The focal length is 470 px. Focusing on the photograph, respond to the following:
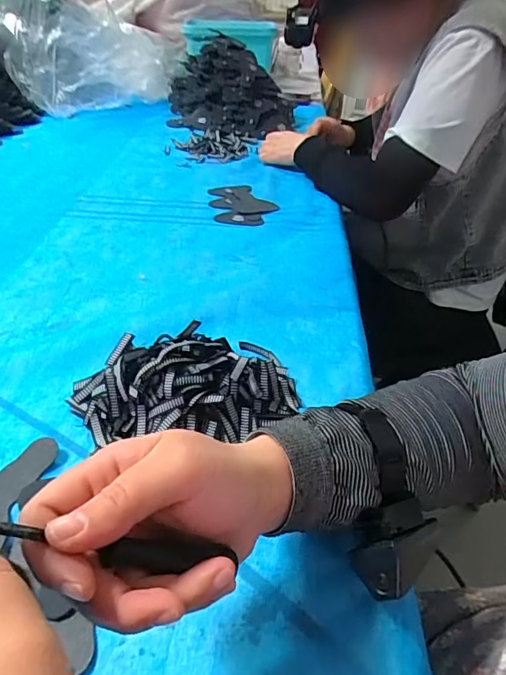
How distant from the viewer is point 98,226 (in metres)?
0.70

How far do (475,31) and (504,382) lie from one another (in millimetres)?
602

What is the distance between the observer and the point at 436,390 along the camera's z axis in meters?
0.35

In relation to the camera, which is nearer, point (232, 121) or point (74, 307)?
point (74, 307)

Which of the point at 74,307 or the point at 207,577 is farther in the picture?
the point at 74,307

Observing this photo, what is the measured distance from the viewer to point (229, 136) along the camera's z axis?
1.05 metres

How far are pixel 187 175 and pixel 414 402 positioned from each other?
0.69 metres

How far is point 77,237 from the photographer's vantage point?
26.02 inches

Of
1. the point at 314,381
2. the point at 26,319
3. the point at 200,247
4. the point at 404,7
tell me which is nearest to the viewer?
the point at 314,381

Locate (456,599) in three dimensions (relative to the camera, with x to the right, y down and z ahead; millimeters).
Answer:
(177, 228, 409)

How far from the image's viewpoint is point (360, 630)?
27.4cm

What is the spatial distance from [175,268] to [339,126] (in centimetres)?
60.3

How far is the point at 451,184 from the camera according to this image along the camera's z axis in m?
0.78

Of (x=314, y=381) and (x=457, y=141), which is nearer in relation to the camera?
(x=314, y=381)

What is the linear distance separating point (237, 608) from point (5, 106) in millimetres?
1216

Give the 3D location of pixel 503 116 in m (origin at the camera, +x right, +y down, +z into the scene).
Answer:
(0.400, -0.352, 0.748)

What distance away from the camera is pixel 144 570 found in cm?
20.6

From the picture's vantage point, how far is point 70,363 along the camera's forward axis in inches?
17.74

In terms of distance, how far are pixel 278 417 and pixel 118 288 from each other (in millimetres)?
273

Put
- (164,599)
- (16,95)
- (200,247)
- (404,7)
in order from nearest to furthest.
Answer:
(164,599) < (200,247) < (404,7) < (16,95)

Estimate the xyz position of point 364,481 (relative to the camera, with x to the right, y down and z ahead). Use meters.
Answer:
(0.065, 0.084, 0.274)

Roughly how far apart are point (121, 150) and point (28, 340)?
0.65m

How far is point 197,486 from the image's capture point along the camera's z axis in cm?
20.6
